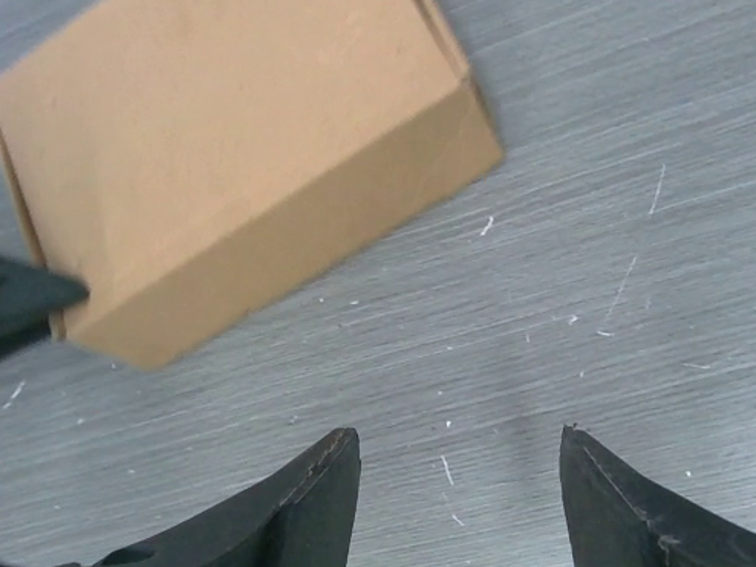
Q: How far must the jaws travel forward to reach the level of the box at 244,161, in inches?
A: 7.7 inches
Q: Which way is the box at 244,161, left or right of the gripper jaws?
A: left
